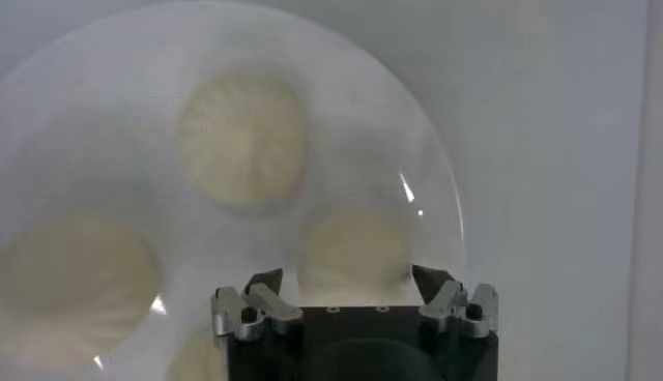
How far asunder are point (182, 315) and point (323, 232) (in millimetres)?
105

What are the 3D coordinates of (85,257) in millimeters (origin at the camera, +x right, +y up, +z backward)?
(-148, -36, -200)

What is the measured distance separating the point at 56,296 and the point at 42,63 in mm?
130

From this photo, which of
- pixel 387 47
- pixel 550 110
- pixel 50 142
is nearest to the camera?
pixel 50 142

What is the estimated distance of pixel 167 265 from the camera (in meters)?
0.213

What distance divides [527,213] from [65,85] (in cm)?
33.6

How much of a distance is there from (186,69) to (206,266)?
4.81 inches

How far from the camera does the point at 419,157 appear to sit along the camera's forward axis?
240 millimetres

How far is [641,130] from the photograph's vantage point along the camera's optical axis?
318 mm

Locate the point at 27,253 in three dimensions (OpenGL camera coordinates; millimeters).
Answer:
(-174, -32, -191)

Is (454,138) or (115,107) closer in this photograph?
(115,107)

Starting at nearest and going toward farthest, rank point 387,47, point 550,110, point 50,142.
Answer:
point 50,142 → point 387,47 → point 550,110

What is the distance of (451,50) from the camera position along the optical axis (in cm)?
26.4

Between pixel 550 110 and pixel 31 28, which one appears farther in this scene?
pixel 550 110

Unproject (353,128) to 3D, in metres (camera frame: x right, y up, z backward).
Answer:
(0.013, 0.047, -0.235)

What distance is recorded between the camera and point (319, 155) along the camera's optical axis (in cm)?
23.4

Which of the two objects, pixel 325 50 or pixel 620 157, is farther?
pixel 620 157

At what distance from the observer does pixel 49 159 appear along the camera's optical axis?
190 millimetres

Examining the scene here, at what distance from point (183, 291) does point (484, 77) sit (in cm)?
27.2

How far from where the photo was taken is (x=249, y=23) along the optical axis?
202mm

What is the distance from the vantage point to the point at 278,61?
8.50 inches

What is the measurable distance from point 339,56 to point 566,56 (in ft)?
0.698

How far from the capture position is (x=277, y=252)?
23.0cm
